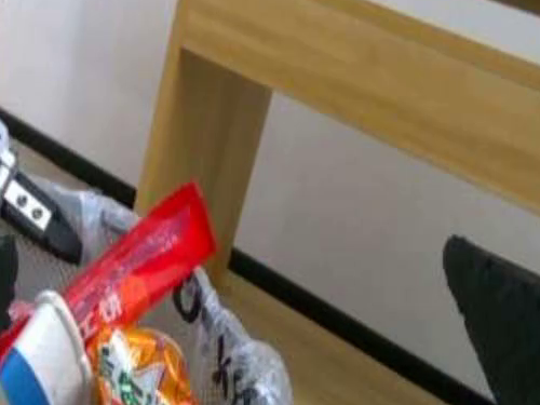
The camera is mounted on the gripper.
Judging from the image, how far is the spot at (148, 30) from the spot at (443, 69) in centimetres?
91.0

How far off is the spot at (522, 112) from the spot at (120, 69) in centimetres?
101.8

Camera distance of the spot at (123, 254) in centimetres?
28.2

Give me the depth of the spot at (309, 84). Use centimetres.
53.8

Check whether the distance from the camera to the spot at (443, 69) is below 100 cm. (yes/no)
yes

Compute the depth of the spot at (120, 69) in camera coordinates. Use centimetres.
129.8

